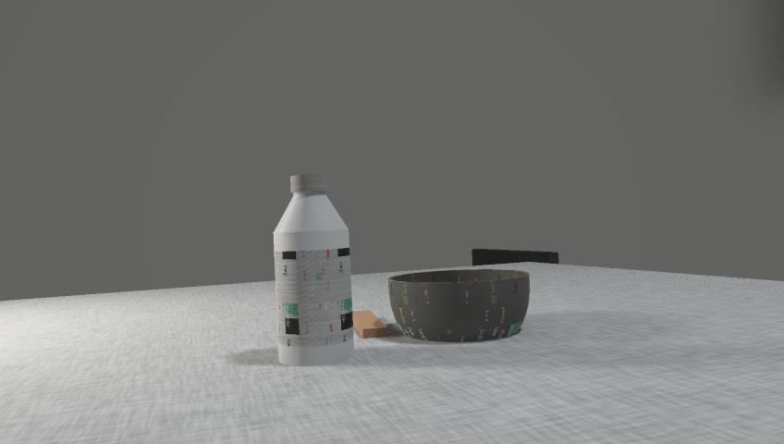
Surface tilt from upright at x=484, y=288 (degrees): 1 deg
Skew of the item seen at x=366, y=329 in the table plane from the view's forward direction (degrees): 10 deg
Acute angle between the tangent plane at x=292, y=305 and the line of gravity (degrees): 0 deg
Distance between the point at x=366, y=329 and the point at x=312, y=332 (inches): 4.2 inches
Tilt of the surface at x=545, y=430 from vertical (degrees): 90 deg
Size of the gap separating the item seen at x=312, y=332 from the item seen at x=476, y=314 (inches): 2.2 inches
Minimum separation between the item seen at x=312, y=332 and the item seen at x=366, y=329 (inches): 1.8 inches
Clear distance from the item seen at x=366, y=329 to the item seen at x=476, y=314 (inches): 0.4 inches
